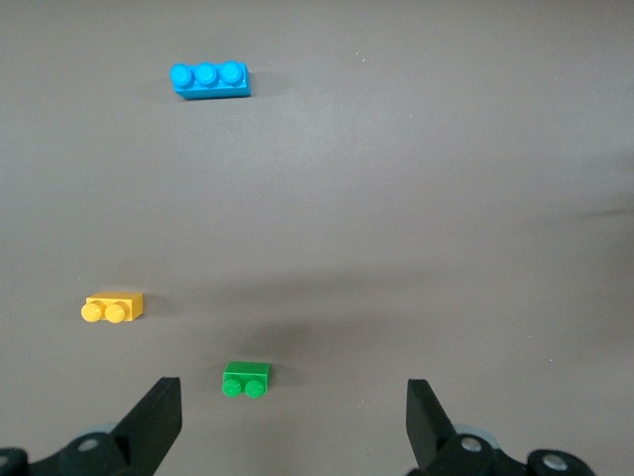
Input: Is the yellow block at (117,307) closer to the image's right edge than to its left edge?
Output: no
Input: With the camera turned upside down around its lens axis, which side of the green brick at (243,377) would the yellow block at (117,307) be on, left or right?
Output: right
